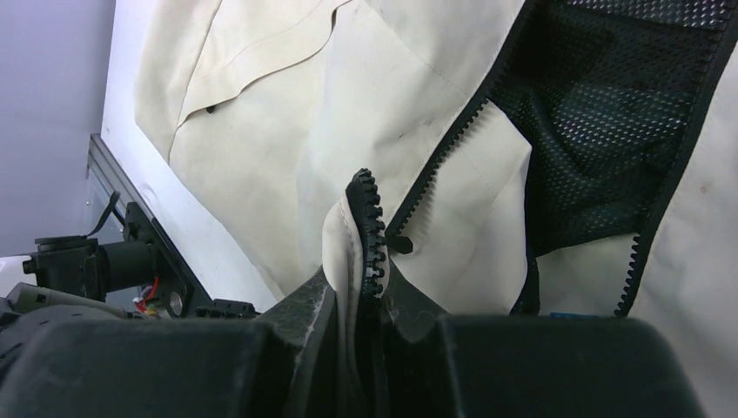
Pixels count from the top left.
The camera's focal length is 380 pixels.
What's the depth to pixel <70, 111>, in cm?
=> The camera is 60 cm from pixel <70, 111>.
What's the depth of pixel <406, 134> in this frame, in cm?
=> 20 cm, roughly.
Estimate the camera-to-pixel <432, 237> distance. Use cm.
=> About 19 cm.
